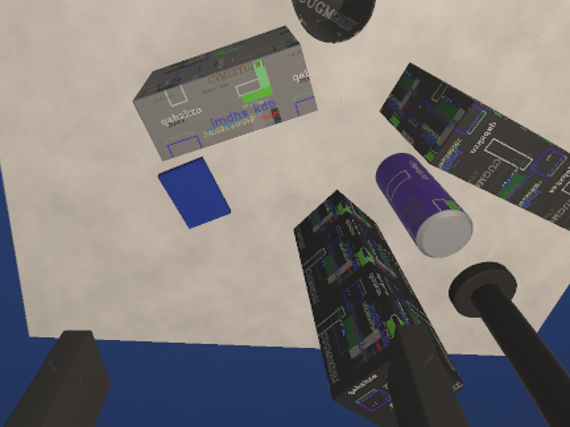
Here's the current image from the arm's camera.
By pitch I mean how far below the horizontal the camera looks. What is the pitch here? 58°
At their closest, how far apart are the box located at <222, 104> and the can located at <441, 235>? 13.4 cm
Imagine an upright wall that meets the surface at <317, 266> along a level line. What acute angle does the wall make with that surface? 0°
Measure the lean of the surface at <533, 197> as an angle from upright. 90°
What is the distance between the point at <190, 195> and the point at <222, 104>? 16.6 cm
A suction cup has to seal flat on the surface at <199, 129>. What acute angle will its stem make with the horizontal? 90°
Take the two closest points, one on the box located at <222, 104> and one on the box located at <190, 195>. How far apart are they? 4.5 cm
